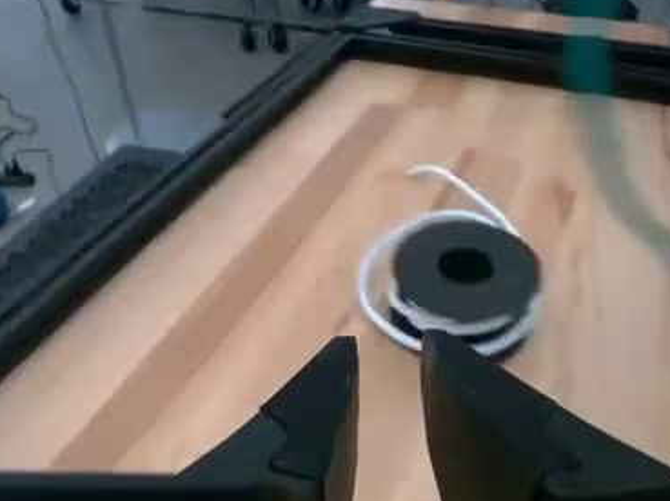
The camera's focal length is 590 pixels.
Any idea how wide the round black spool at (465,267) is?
Best guess: 6.5 centimetres.
